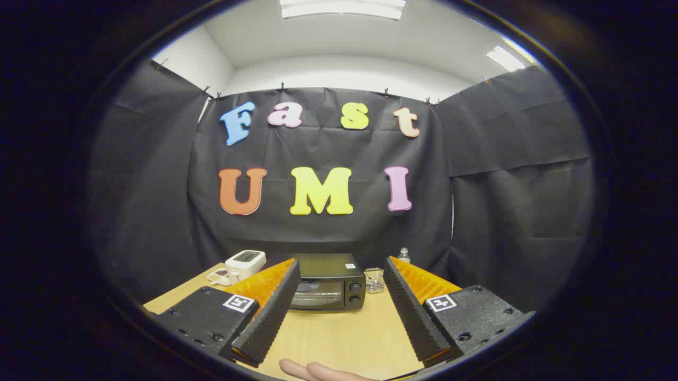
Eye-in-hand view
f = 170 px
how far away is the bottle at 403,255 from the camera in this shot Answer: 618 millimetres.
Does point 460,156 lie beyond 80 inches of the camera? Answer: No.
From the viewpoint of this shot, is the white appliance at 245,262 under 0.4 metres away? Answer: No.
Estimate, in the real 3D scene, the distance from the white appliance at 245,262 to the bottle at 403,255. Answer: 644 millimetres.
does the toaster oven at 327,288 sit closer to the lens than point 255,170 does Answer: Yes.
